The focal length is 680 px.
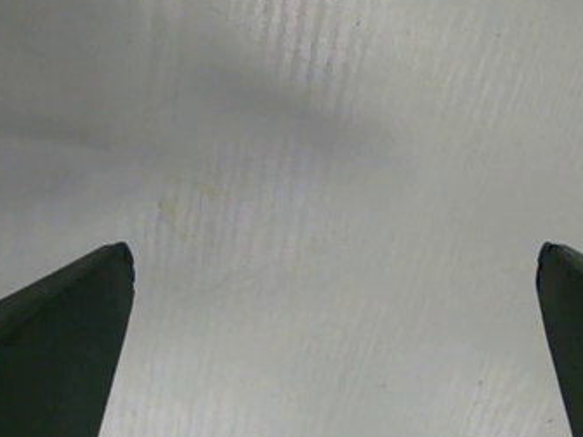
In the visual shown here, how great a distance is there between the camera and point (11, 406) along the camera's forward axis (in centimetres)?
10.0

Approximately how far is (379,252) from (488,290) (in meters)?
0.048

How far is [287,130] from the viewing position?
0.601ft

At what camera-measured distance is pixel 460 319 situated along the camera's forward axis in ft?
0.761

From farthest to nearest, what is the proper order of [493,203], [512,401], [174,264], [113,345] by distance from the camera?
1. [512,401]
2. [493,203]
3. [174,264]
4. [113,345]

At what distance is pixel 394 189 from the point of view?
7.95 inches

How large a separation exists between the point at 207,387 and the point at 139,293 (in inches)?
1.54

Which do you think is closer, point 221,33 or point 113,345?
point 113,345

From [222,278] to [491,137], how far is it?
0.091 meters

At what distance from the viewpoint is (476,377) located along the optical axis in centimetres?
24.6

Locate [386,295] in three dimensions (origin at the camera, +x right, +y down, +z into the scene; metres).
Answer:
(0.030, 0.024, 0.217)

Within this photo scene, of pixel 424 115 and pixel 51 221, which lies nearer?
pixel 51 221

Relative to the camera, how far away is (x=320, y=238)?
0.657ft

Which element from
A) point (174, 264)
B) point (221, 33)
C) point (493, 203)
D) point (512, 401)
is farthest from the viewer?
point (512, 401)

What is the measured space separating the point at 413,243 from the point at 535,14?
0.077 meters

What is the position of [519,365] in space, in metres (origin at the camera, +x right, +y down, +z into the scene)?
(0.084, 0.054, 0.251)

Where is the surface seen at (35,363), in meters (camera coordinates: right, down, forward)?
(-0.038, 0.022, 0.107)

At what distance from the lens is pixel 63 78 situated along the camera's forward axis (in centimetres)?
16.0

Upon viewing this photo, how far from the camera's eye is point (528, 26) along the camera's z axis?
19.4 centimetres

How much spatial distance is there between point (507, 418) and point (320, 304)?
0.102 m

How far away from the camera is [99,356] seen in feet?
0.441

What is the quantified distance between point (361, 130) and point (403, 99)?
0.049 ft
